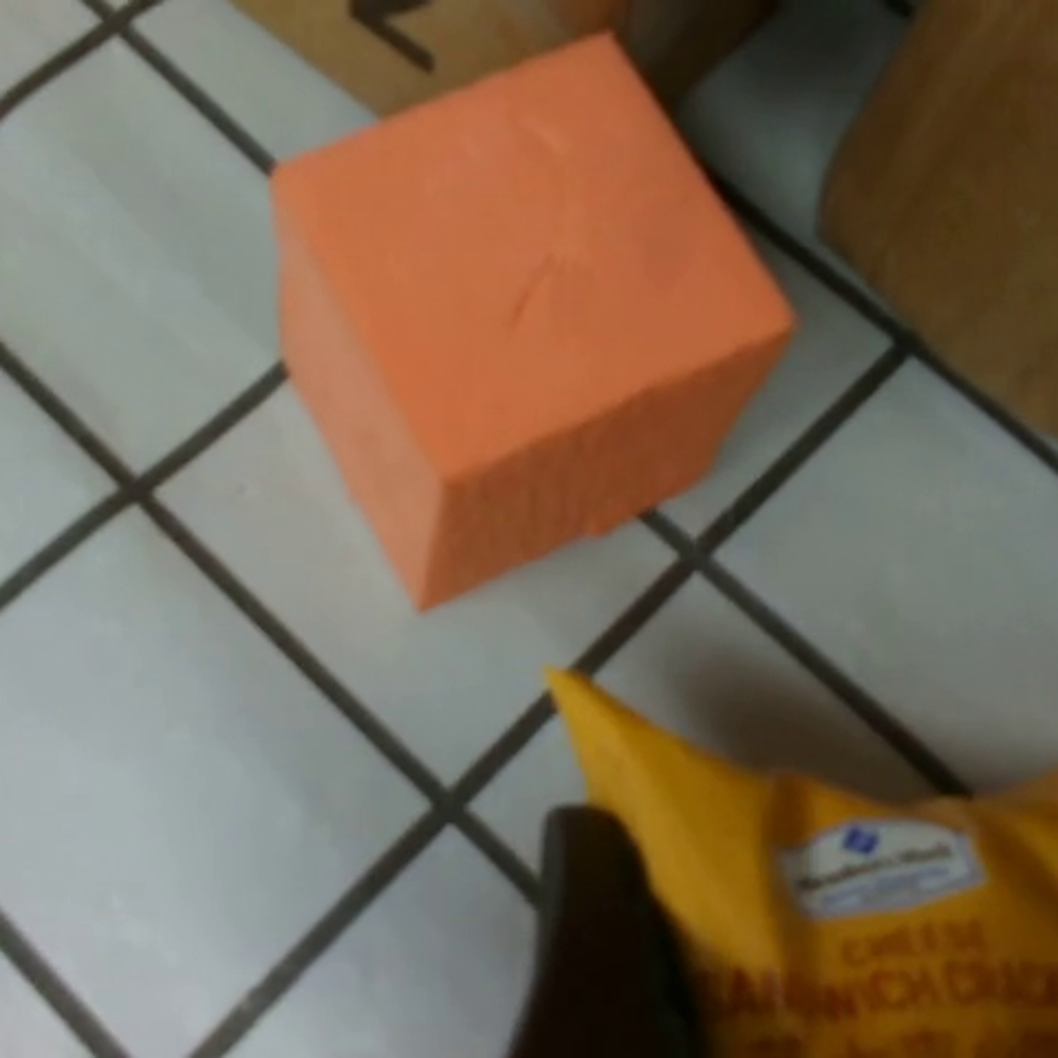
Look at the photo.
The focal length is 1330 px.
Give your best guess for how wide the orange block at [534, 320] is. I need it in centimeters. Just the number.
4.6
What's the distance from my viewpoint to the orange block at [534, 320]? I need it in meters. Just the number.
0.114
